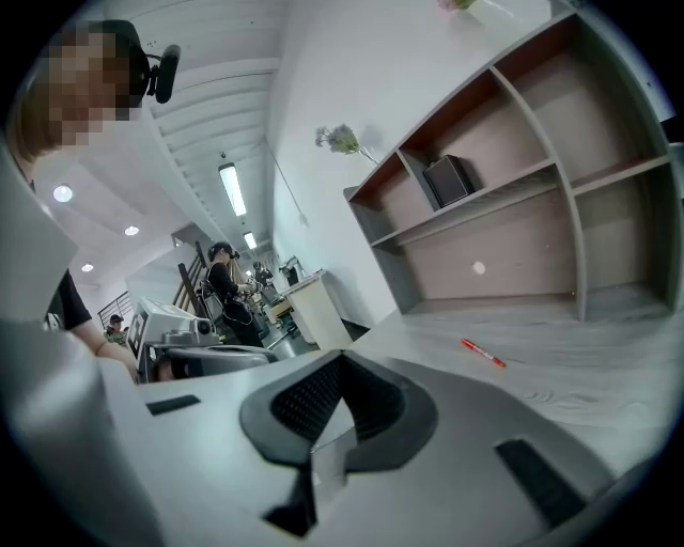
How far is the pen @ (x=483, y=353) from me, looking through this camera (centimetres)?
About 25.7 cm from the camera.

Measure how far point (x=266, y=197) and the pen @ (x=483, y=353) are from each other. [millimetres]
About 3037 mm.

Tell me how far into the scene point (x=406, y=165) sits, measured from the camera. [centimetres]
Close to 34.8 cm.

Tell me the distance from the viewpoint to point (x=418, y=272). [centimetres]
Somewhere near 62.4 cm.

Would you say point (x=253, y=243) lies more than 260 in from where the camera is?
no

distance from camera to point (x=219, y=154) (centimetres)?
About 135.3 cm.

